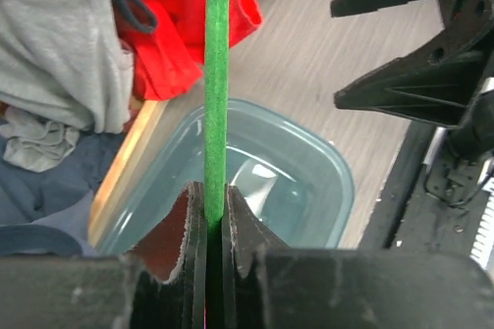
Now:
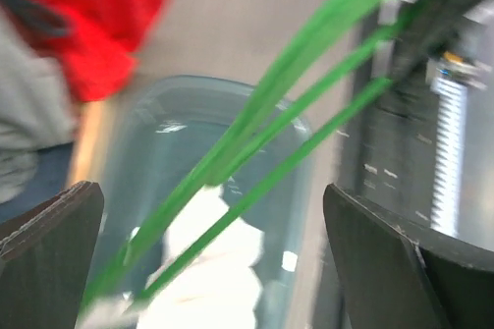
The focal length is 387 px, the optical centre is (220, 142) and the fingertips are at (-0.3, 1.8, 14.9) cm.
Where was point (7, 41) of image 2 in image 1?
[112, 34]
